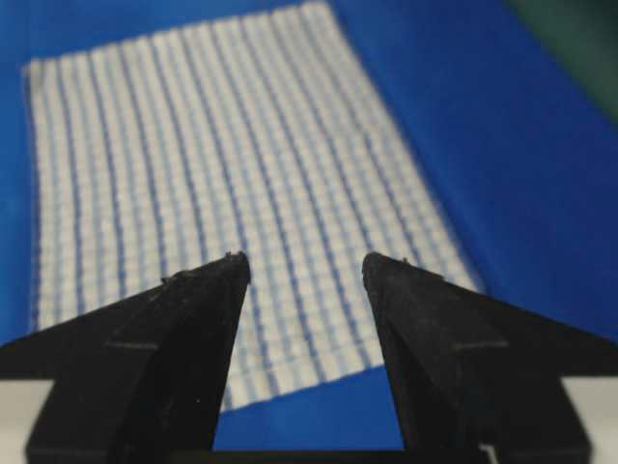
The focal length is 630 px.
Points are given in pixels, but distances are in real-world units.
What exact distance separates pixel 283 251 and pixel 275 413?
110mm

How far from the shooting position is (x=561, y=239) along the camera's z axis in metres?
0.411

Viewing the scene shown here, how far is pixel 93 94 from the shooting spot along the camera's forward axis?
1.704 ft

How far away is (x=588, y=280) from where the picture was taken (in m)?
0.390

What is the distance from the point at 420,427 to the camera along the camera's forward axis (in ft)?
0.383

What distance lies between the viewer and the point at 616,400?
78mm

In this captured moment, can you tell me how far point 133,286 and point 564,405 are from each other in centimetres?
35.1

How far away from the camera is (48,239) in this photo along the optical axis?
1.394ft

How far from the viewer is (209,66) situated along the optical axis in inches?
21.17

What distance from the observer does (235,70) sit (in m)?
0.533

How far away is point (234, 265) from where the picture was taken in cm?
13.6

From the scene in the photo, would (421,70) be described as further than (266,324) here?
Yes

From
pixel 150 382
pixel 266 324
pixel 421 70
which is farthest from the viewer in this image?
pixel 421 70

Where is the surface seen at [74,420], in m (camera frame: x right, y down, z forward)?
(-0.028, 0.022, 0.077)

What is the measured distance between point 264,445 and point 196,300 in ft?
0.807

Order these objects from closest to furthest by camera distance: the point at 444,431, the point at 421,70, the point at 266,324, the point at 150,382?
the point at 150,382
the point at 444,431
the point at 266,324
the point at 421,70

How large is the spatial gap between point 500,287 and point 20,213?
0.329m

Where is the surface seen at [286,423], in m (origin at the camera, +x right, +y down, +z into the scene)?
(-0.010, 0.099, 0.341)

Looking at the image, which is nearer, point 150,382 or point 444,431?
point 150,382

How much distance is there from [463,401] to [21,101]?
517 mm

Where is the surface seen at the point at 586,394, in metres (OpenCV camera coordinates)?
(0.035, 0.019, 0.078)

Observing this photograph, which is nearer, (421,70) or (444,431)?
(444,431)
